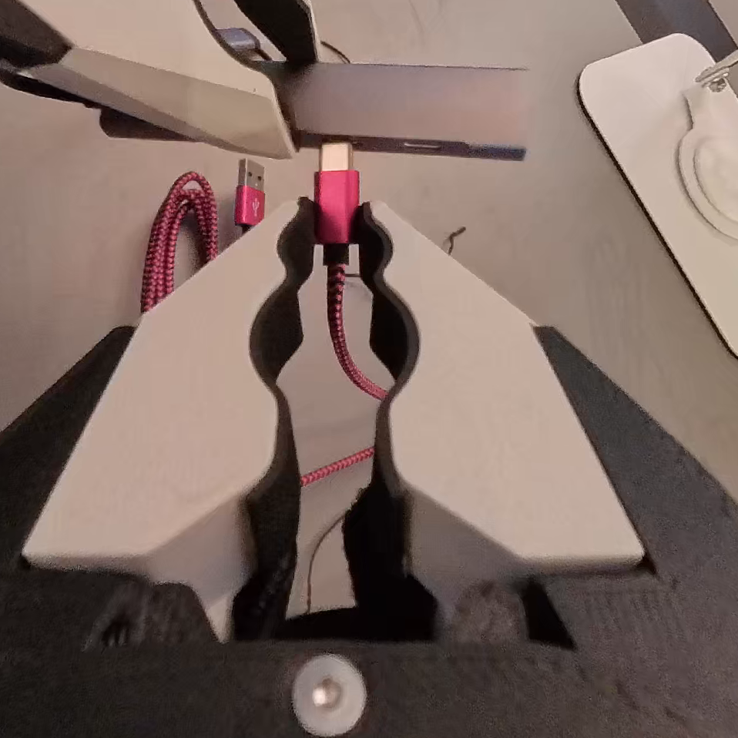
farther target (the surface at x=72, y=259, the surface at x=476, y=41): the surface at x=476, y=41
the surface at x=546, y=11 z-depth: 15.5 inches
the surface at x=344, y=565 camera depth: 10.5 inches
